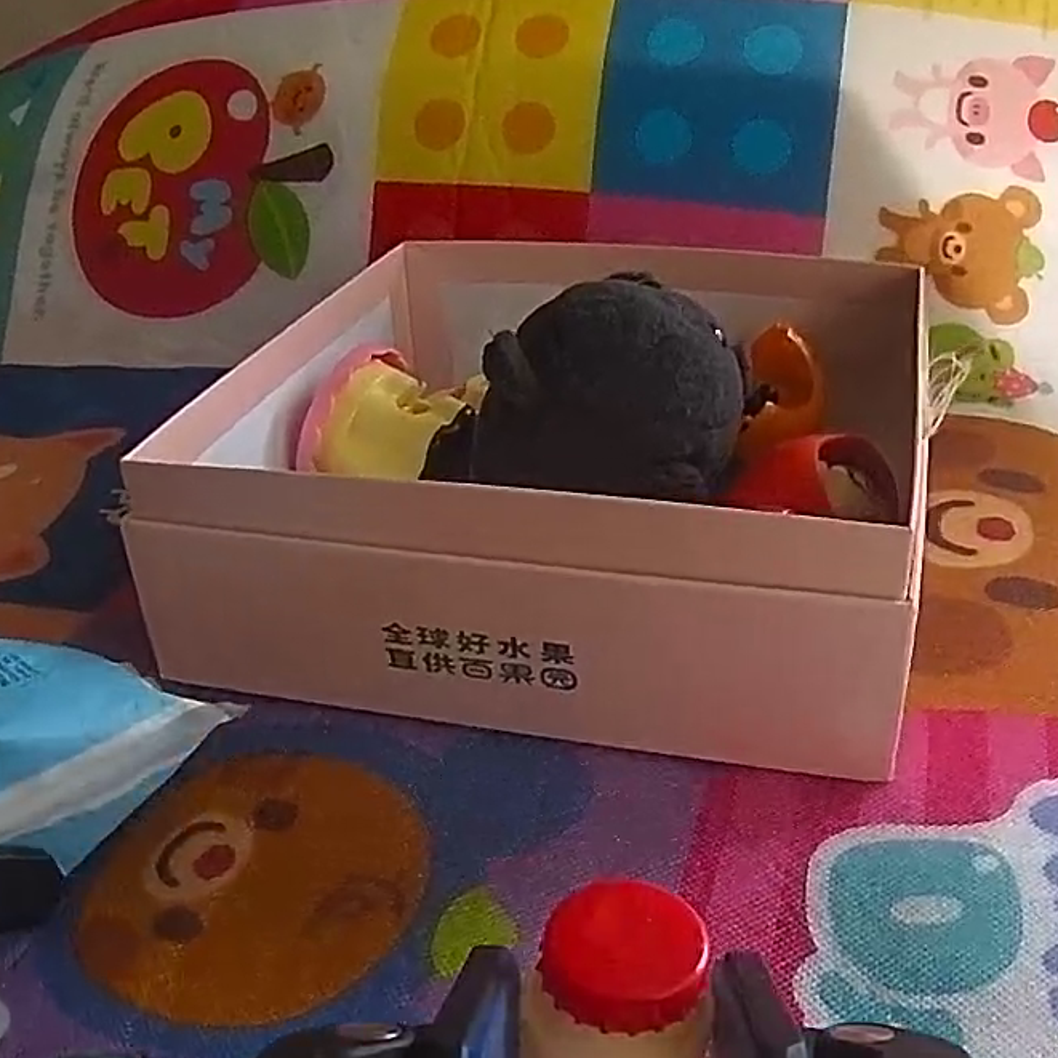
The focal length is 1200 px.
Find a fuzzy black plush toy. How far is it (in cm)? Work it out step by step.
Location: (615, 389)
Endpoints: (481, 371), (746, 394)
Apparent size = √((746 − 481)² + (394 − 371)²) = 266 px
True size ≈ 7.3 cm
Distance = focal length × true size ÷ apparent size = 1200 × 7.3 ÷ 266 = 32.9 cm
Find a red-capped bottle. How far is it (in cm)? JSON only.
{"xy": [615, 996], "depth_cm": 12.1}
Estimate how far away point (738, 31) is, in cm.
44.6
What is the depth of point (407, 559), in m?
0.273
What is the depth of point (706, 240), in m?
0.475
